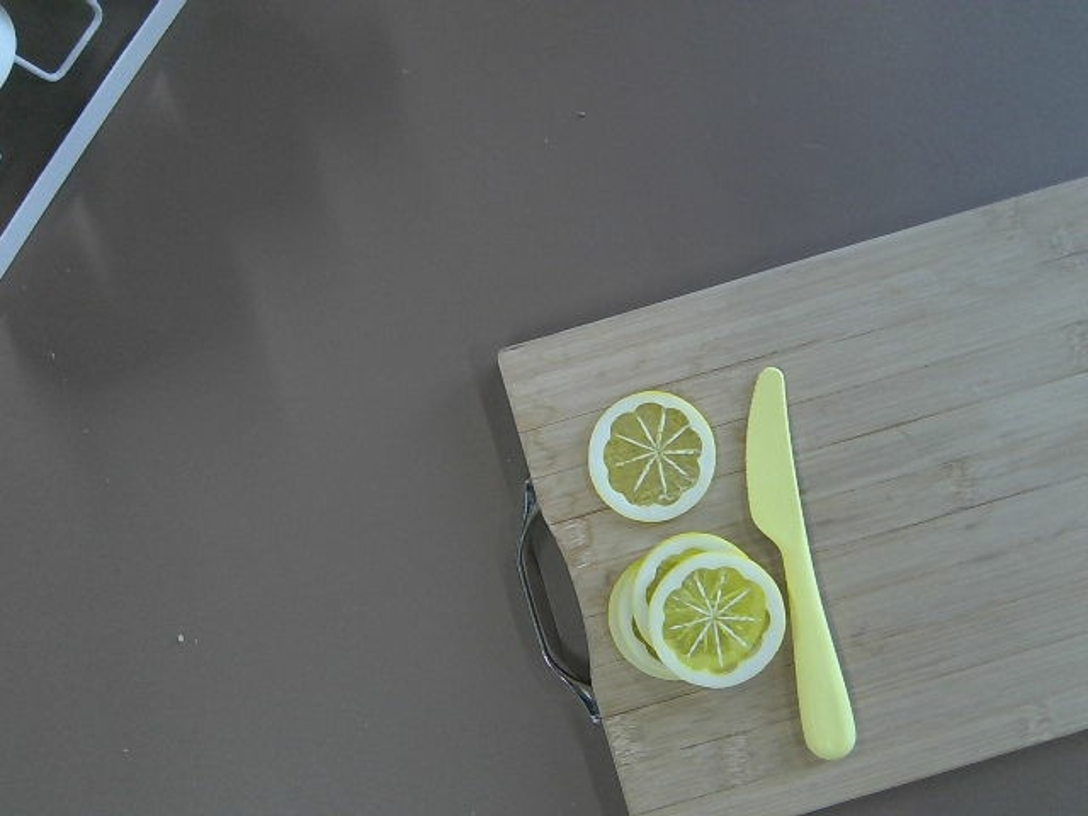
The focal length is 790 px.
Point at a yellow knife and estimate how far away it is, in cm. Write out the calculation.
Position in the image: (769, 454)
Edge pixels: (755, 384), (831, 759)
Apparent size = sqrt((831 - 755)**2 + (759 - 384)**2) = 383 px
Real size ~ 16.7 cm
Distance from the camera = focal length * real size / apparent size = 790 * 16.7 / 383 = 34.4 cm
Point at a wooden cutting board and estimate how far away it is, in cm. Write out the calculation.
Position in the image: (927, 344)
Edge pixels: (790, 264), (938, 771)
Apparent size = sqrt((938 - 790)**2 + (771 - 264)**2) = 528 px
Real size ~ 23.7 cm
Distance from the camera = focal length * real size / apparent size = 790 * 23.7 / 528 = 35.5 cm
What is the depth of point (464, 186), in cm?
38.9
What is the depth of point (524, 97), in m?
0.391
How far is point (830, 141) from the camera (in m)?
0.385
